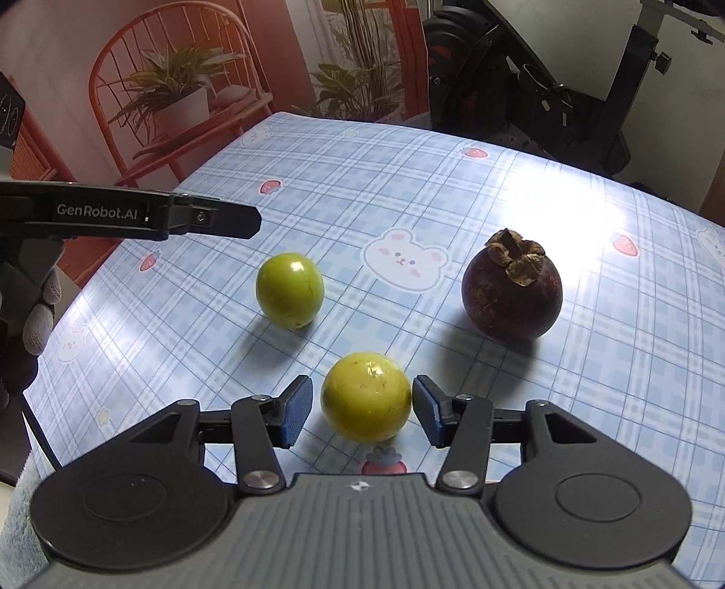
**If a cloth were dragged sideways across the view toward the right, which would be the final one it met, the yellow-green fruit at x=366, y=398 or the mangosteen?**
The mangosteen.

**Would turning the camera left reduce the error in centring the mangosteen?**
No.

